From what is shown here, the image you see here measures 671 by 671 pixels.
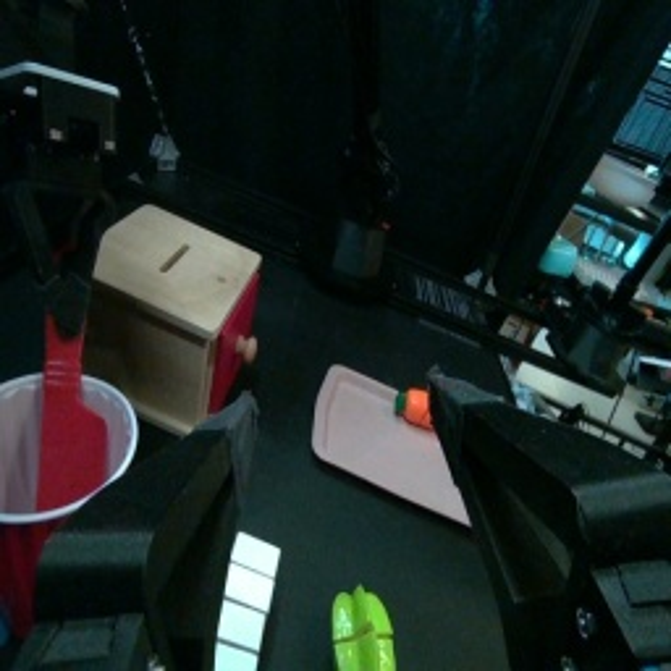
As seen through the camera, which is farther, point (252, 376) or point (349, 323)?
point (349, 323)

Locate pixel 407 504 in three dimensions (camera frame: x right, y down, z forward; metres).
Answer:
(0.081, 0.143, 0.470)

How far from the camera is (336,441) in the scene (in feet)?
1.637

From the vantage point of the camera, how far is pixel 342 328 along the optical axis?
68.0 centimetres

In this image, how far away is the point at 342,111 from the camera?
939mm

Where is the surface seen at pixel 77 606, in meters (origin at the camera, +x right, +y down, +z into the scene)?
(-0.044, 0.034, 0.068)

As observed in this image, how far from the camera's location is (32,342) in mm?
454

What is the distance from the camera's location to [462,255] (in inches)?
41.93

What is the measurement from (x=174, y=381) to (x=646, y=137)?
1409 millimetres

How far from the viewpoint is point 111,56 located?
717 mm

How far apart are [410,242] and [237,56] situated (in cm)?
52.0

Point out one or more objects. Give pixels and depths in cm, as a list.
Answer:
- pink tray [397,441]: 53.5 cm

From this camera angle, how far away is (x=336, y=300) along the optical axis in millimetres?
738

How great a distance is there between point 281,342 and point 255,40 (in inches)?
22.88

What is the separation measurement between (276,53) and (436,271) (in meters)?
0.529

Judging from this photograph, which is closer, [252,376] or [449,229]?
[252,376]

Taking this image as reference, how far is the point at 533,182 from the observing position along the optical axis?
3.242 feet

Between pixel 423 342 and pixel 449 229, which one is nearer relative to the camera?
pixel 423 342
